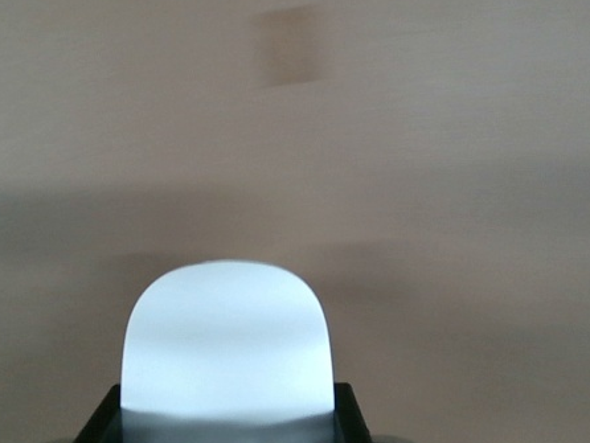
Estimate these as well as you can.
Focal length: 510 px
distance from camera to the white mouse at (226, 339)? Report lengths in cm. Close to 14.2 cm.
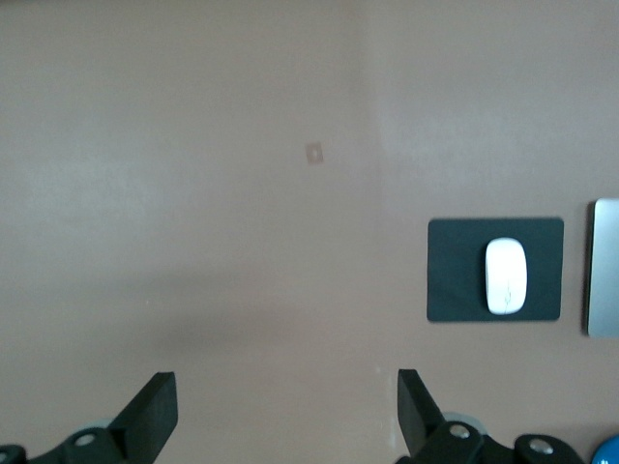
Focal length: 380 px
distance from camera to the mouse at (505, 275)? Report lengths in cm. Close to 56.2 cm.
